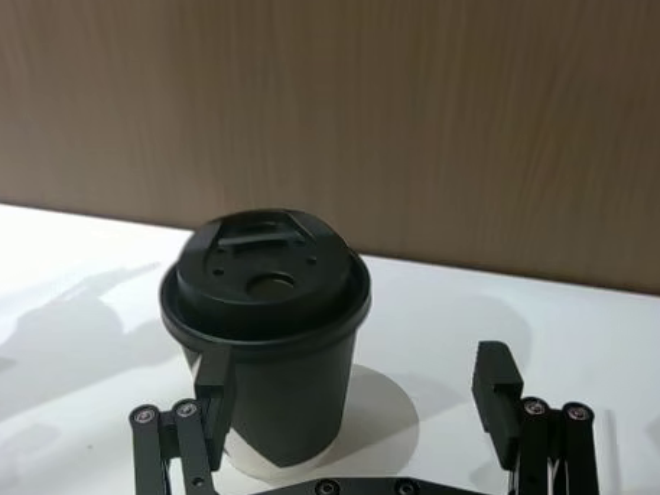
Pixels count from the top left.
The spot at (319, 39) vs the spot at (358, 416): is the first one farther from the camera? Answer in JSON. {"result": true}
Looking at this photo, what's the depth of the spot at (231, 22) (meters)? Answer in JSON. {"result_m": 0.389}
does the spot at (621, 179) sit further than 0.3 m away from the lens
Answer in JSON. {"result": true}
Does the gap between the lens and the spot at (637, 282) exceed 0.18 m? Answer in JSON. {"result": true}
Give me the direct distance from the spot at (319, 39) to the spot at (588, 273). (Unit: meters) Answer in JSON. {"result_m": 0.243}
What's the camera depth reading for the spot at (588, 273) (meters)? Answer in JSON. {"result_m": 0.397}
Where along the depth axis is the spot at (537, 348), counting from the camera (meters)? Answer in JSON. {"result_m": 0.347}
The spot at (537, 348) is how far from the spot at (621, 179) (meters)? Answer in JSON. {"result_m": 0.120}
